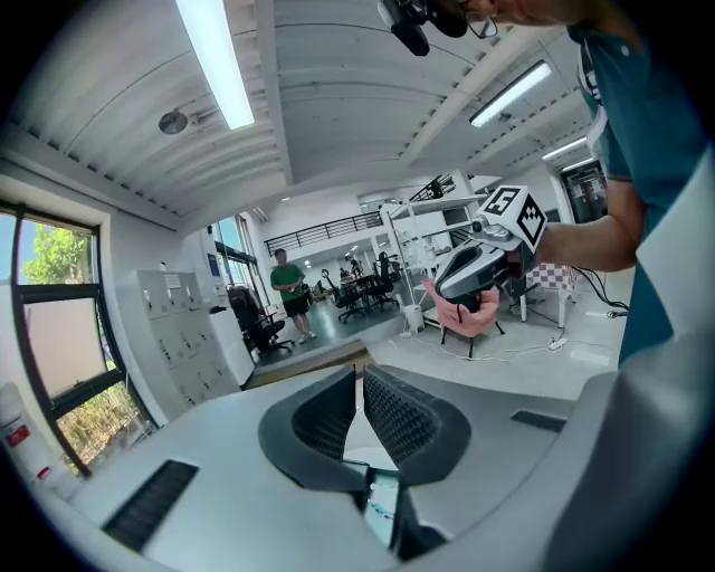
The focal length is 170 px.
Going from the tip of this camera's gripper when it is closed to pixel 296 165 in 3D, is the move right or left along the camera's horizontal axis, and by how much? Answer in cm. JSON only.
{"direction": "left", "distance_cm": 95.3}

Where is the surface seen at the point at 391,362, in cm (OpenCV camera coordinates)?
(46.5, 112.2, 221.7)

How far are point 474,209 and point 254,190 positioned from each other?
14.636 feet

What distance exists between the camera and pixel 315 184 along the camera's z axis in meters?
2.460

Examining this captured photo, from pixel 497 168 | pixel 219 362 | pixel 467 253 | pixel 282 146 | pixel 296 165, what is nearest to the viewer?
pixel 467 253

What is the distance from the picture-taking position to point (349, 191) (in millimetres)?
8486

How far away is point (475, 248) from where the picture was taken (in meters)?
0.216

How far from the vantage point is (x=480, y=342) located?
6.142 feet

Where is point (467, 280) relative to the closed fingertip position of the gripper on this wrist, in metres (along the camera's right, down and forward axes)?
(0.133, -0.056, 0.086)

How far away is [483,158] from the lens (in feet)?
9.774

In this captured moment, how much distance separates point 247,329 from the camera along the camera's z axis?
8.872 ft

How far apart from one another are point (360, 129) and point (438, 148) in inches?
71.56

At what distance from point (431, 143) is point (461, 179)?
1.350 meters

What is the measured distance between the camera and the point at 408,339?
2.699m

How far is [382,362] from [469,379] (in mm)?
1186

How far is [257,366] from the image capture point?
8.226ft

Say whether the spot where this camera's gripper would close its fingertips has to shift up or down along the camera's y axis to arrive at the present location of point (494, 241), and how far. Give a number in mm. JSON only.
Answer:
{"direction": "up", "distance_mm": 109}

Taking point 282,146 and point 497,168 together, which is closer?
point 282,146

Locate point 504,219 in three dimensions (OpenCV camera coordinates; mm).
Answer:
(187, -81, 169)

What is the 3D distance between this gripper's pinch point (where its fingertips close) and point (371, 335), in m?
2.971

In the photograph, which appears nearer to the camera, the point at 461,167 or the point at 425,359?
the point at 425,359

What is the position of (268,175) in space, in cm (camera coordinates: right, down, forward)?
(-139.3, -166.3, 218.3)

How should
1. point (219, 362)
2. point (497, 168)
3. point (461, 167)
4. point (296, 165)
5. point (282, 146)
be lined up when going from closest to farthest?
1. point (282, 146)
2. point (219, 362)
3. point (296, 165)
4. point (461, 167)
5. point (497, 168)

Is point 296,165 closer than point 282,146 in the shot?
No

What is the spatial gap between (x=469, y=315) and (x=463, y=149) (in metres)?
3.608

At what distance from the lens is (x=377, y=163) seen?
270.9 cm

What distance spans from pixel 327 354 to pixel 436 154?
4.398 metres
